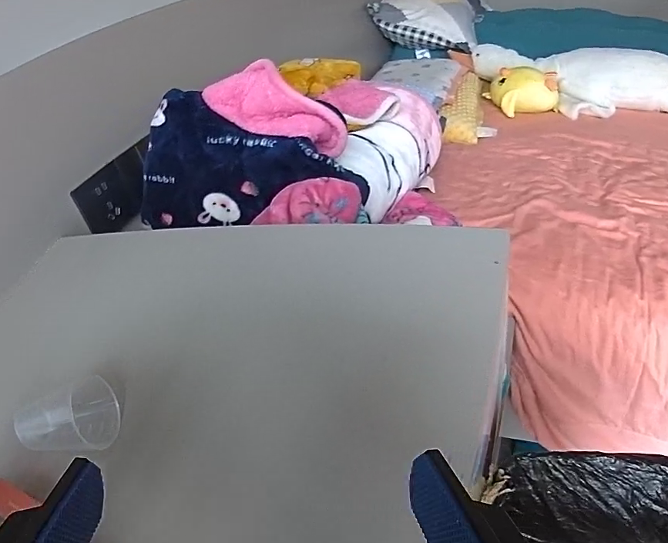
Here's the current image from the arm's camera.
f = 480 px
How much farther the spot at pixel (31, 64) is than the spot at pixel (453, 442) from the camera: 25.7 cm.
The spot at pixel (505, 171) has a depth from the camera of 97.3 cm.
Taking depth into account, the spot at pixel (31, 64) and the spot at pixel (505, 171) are 89.3 cm apart.
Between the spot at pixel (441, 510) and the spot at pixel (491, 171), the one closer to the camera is the spot at pixel (441, 510).
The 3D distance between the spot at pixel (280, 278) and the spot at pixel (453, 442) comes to 17.2 cm.
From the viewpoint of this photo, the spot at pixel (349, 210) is 50.0 cm away.
